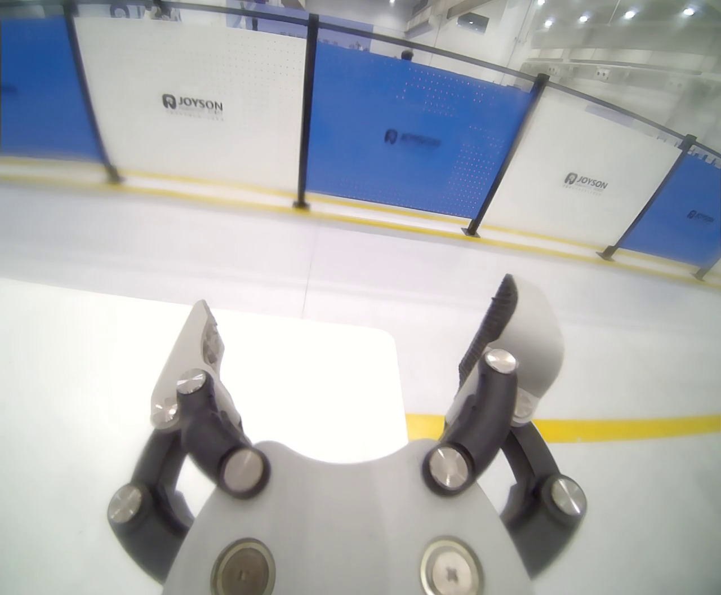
The 3D distance between the spot at (393, 349) and the spot at (464, 119) comes to 6 ft.
The distance of the spot at (615, 494) from the spot at (272, 411) is about 5 ft.
The vector from the spot at (468, 306) to the spot at (608, 109) has a length of 6 ft.
The z-distance from the camera to the spot at (464, 119) is 6 ft.
The spot at (615, 494) is at a depth of 3 ft.
The camera sees the spot at (468, 306) at a depth of 5 ft.
